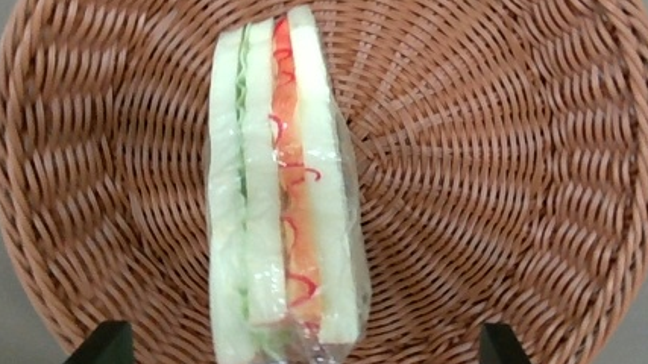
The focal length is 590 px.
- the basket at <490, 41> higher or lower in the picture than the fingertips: higher
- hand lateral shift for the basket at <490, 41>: right: 7.8 centimetres
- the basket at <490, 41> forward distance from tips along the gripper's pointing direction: 13.3 centimetres
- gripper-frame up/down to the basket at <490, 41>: up: 8.1 centimetres
